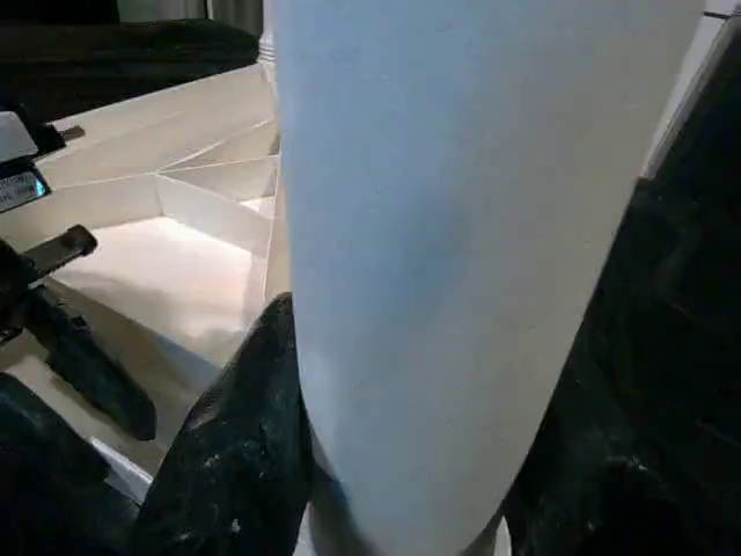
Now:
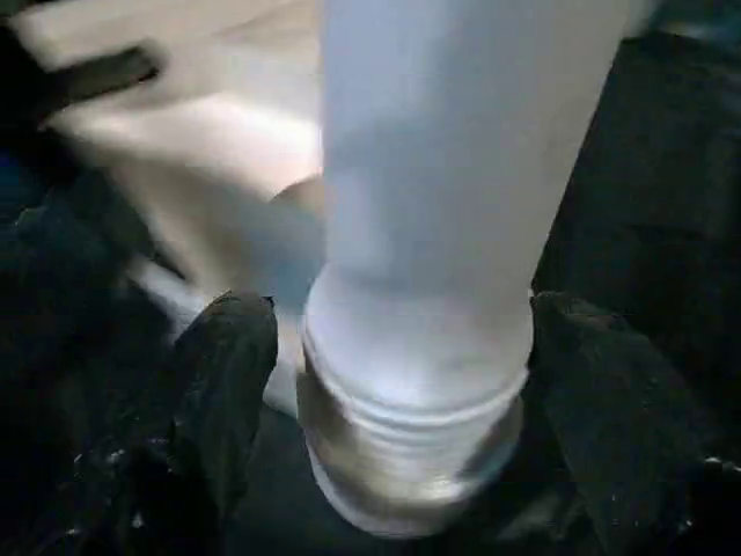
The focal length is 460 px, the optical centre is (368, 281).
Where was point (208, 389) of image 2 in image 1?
on the gripper
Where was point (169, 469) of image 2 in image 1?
on the gripper
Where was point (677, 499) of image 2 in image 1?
on the gripper
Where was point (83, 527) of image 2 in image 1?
on the gripper
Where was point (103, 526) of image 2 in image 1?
on the gripper
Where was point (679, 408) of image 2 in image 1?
on the gripper
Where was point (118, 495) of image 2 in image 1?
on the gripper
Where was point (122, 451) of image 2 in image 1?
on the gripper
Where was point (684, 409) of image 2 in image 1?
on the gripper
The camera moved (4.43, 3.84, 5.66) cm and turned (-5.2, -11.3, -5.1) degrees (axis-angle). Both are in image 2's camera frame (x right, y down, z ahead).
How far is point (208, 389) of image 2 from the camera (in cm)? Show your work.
Same point in image 1: it moves with the camera, so can't triangulate
Estimated depth: about 6.6 cm
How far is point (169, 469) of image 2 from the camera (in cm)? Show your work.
Same point in image 1: it moves with the camera, so can't triangulate
Estimated depth: about 5.8 cm
